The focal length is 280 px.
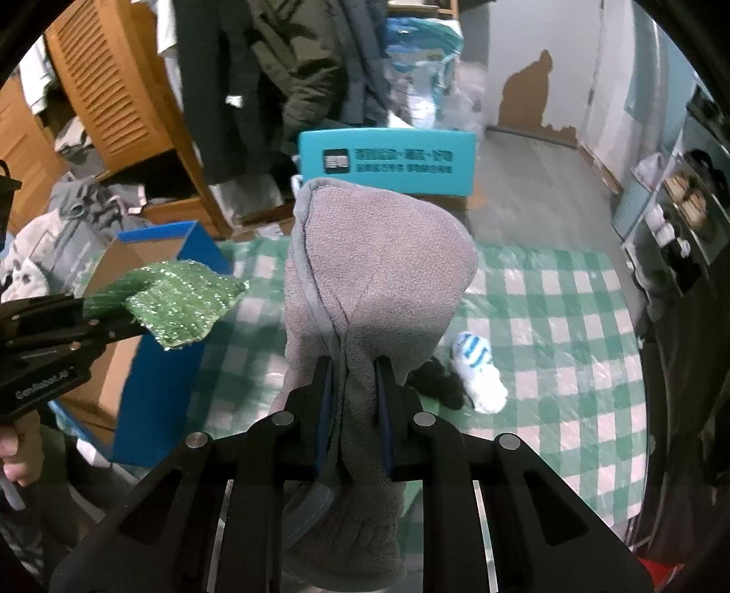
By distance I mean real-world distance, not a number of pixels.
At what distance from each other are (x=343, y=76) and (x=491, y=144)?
1.120 m

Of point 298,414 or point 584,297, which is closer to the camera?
point 298,414

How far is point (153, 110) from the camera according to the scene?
49.7 centimetres

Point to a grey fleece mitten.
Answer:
(378, 269)

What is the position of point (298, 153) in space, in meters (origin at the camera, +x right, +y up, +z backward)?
(-0.110, 0.285, -0.507)

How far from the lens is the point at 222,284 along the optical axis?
0.162 metres

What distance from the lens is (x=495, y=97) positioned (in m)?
1.101

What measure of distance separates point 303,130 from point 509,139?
1.319 metres

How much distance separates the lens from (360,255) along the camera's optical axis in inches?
5.11

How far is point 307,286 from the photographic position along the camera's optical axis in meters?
0.128

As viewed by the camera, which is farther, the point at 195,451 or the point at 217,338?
the point at 217,338

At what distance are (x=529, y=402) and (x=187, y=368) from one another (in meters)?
0.415

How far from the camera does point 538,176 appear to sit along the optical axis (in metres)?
1.014

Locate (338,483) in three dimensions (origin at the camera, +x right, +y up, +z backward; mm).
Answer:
(-7, -85, -107)

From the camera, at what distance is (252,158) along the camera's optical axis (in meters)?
0.576

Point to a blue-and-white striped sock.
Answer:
(477, 369)

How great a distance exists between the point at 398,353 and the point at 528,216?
105.4 cm

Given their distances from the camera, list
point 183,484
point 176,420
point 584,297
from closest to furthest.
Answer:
point 183,484 → point 176,420 → point 584,297

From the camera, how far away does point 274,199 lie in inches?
34.71
